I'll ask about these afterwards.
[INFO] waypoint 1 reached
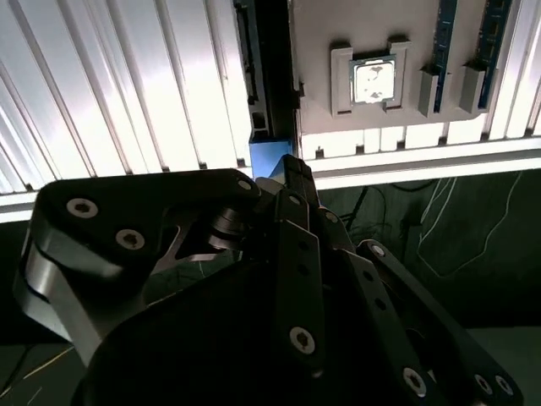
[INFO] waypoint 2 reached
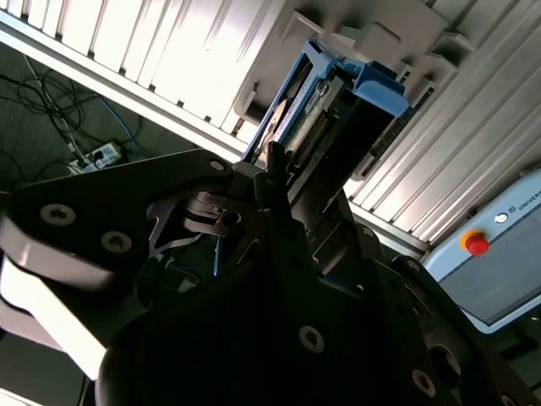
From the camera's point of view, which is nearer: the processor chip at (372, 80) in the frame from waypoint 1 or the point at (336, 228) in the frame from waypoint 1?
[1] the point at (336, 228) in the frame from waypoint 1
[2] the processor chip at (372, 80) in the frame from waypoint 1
1
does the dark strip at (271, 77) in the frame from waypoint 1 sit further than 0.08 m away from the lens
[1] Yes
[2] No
1
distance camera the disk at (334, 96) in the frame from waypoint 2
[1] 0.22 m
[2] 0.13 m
2
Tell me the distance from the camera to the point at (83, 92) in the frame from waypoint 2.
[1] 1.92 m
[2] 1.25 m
2
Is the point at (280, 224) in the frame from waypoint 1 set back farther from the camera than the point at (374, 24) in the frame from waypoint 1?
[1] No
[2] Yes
1
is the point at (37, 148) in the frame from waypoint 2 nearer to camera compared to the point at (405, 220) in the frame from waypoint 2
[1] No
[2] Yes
1
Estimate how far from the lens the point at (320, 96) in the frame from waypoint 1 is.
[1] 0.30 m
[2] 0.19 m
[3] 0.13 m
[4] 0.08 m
1
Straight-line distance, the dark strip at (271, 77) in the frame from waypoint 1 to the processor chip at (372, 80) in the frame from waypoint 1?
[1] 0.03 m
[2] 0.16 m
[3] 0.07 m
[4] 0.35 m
2
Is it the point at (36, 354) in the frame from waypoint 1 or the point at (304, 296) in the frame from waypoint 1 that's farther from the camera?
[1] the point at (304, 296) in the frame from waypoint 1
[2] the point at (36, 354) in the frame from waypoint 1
2
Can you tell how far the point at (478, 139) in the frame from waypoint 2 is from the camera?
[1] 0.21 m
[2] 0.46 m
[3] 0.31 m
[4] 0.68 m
2
